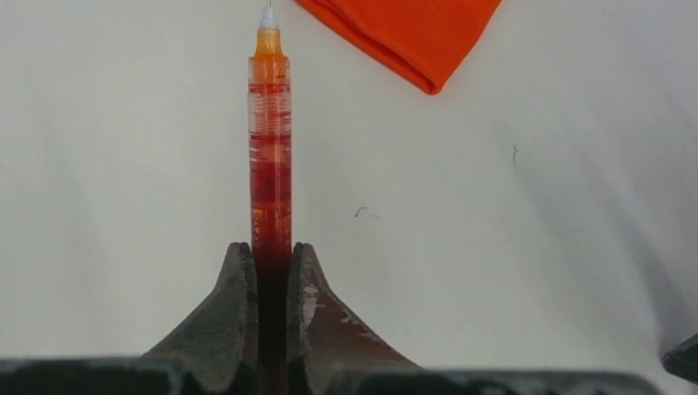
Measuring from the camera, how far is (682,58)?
0.515 metres

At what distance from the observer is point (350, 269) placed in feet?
1.271

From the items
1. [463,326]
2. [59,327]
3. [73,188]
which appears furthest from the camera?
[463,326]

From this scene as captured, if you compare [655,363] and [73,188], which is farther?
[655,363]

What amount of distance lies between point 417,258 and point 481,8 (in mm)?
217

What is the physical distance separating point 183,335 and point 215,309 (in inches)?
0.45

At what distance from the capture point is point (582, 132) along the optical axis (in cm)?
46.7

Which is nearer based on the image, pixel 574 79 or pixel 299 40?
pixel 299 40

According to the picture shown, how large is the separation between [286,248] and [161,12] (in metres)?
0.351

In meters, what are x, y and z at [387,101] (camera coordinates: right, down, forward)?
(0.029, -0.075, 0.434)

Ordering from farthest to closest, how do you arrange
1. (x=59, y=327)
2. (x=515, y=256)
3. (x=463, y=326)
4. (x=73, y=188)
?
(x=515, y=256), (x=463, y=326), (x=73, y=188), (x=59, y=327)

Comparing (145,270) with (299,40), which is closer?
(145,270)

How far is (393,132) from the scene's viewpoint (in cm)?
42.7

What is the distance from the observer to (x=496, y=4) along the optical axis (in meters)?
0.474

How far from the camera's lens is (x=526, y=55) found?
1.569 feet

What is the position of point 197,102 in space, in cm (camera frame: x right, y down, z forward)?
(-11.2, -7.0, 39.7)

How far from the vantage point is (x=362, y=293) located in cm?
38.4

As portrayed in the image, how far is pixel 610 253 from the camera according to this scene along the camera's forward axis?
0.438 metres

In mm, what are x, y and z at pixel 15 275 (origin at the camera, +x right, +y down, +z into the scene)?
(-214, 51, 333)

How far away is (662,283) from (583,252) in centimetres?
6.4

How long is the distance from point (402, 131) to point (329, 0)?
4.59 inches

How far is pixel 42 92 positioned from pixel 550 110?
0.393 m

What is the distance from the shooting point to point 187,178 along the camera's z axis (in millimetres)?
378
